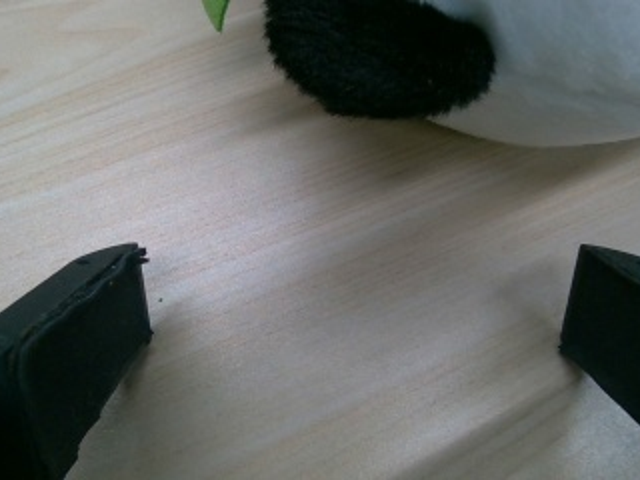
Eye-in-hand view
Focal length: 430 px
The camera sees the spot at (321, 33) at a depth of 7.1 cm.
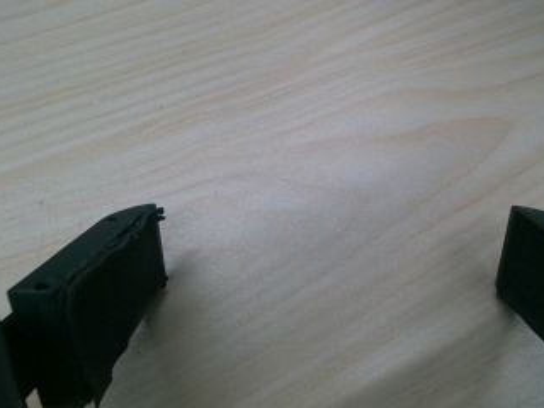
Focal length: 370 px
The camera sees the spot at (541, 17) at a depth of 13.9 cm.
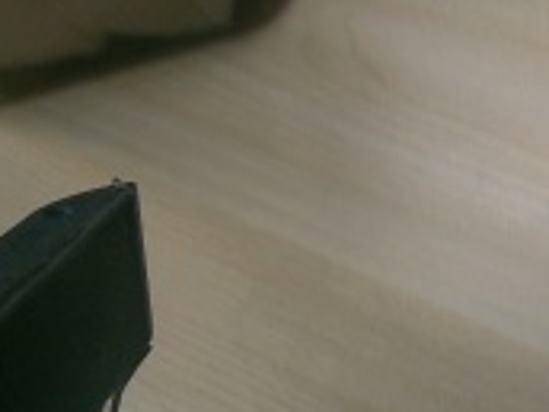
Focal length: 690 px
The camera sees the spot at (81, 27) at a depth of 19.3 cm.
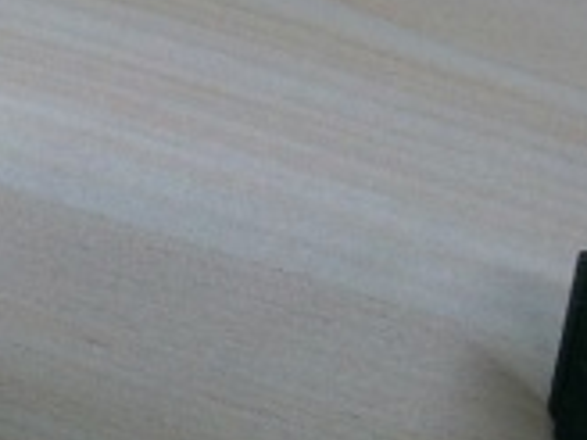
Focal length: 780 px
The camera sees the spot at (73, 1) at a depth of 12.8 cm.
